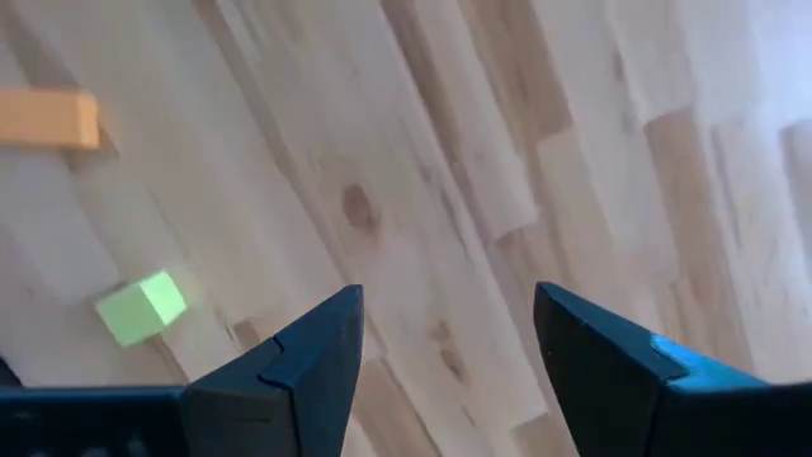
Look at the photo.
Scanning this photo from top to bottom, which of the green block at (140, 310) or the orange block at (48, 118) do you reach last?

the green block

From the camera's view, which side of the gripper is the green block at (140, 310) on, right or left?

left

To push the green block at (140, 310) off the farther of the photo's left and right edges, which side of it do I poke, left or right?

left

